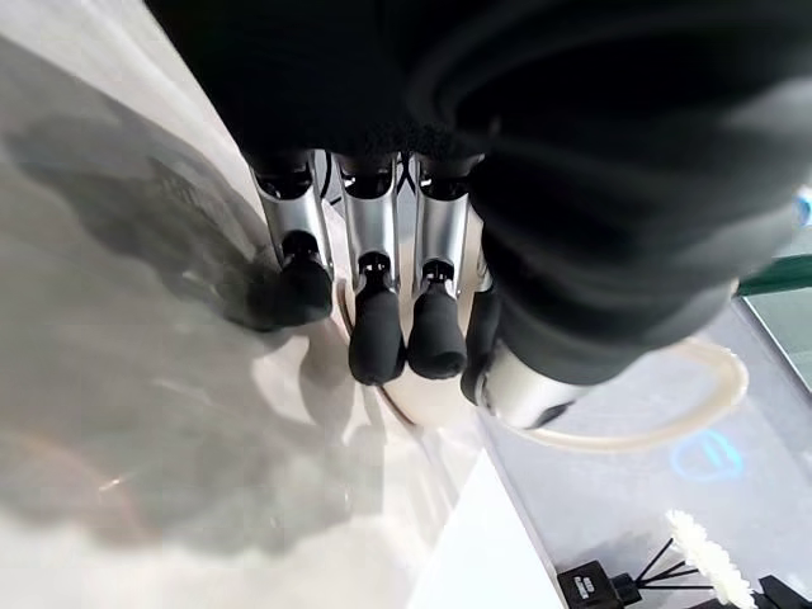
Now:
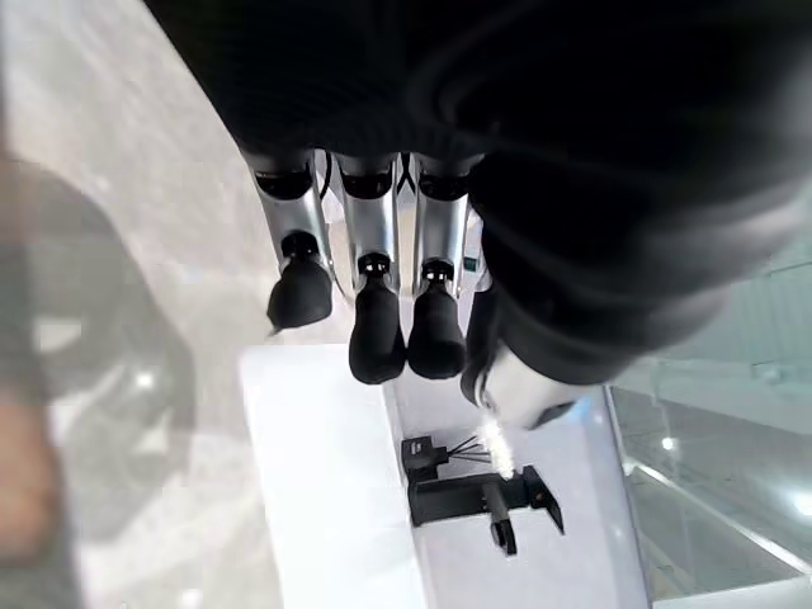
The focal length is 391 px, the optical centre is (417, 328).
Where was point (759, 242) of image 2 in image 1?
on the gripper
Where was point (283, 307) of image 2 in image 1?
moved
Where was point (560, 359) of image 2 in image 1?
on the gripper
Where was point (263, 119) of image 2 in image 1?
on the gripper
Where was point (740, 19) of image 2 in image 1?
on the gripper
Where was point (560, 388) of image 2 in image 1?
on the gripper
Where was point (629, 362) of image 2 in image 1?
on the gripper
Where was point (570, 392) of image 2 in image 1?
on the gripper
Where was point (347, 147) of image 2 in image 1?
on the gripper
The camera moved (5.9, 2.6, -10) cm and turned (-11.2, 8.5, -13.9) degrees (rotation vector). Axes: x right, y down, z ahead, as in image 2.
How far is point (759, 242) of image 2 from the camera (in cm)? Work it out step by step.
Match in image 1: it moves with the camera, so can't triangulate
Depth: about 5.2 cm
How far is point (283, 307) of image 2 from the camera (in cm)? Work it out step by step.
Match in image 1: it moved, so can't triangulate
Depth: about 12.2 cm
